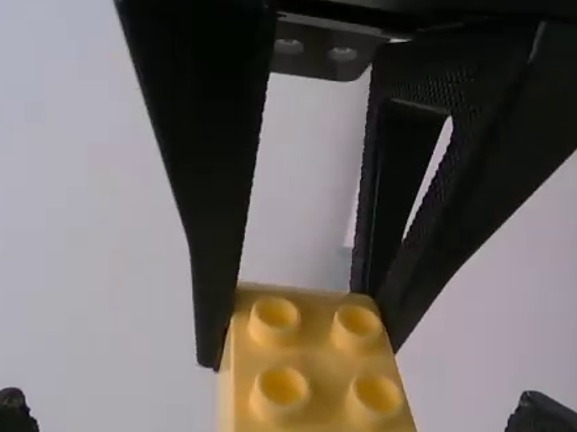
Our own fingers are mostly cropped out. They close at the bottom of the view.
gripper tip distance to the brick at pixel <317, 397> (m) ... 0.017
